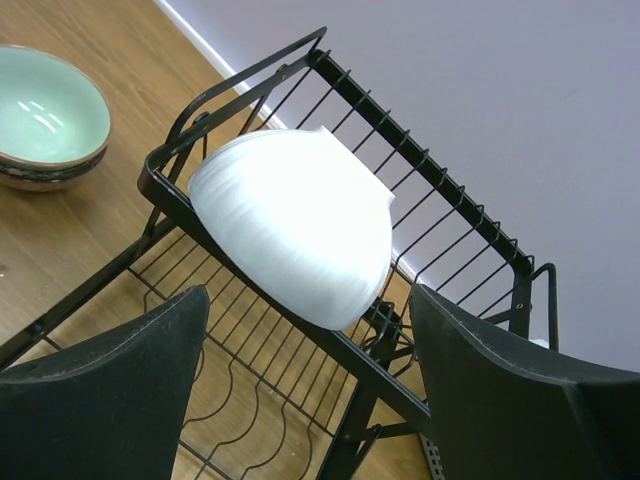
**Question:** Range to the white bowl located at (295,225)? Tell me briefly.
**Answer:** Looks like 168 millimetres.

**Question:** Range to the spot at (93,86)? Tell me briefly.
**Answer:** Looks like 371 millimetres.

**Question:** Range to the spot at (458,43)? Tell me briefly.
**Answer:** Looks like 461 millimetres.

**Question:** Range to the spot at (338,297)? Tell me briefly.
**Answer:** Looks like 179 millimetres.

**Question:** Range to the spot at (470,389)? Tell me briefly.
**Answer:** Looks like 86 millimetres.

